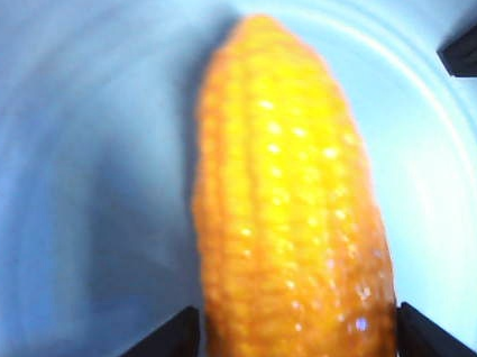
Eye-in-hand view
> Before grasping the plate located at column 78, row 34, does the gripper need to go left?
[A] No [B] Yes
B
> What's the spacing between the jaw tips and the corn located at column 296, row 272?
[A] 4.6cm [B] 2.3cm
B
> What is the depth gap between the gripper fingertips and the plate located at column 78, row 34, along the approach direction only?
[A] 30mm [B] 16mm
A
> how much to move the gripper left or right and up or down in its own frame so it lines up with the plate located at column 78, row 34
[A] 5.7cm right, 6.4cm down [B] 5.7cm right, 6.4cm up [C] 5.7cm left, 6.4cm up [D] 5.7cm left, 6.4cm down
C
